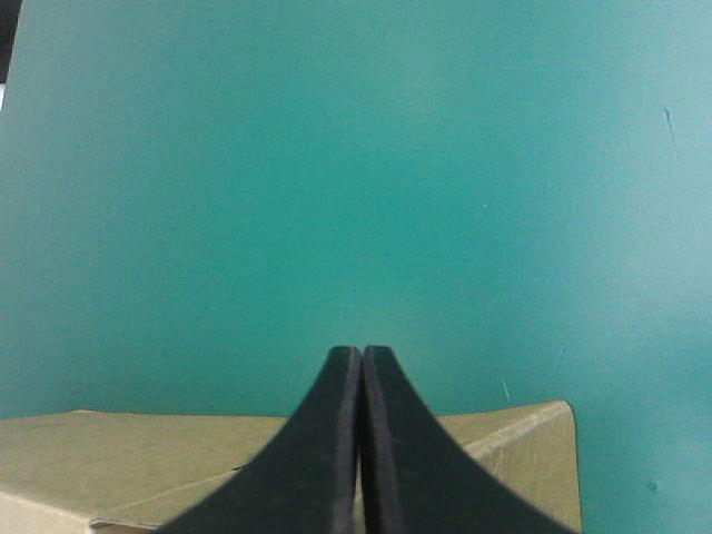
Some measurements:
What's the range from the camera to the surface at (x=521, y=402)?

Around 0.283 metres.

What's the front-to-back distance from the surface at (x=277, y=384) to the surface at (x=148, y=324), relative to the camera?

Around 0.100 metres deeper.

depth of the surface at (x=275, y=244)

About 0.405 metres from the camera.

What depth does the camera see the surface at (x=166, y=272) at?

Approximately 0.481 metres.

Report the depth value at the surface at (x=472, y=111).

Its depth is about 0.324 metres.

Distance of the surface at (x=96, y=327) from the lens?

Roughly 0.535 metres.

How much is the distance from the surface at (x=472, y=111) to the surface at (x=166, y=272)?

0.299 metres or so.

